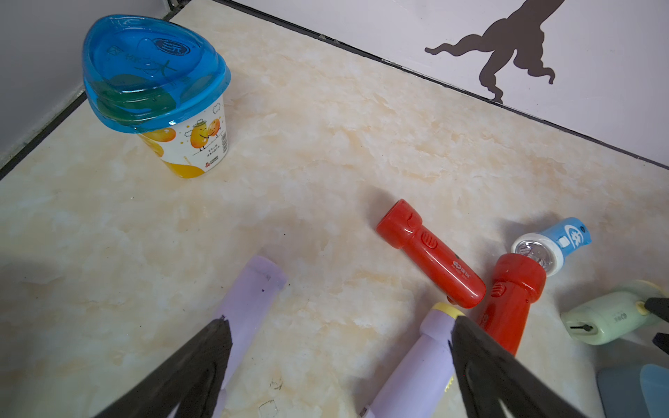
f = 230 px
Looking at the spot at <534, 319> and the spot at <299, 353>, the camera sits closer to the spot at <299, 353>.
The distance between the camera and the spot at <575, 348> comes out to 0.263 m.
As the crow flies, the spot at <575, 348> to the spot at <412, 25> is 0.483 m.
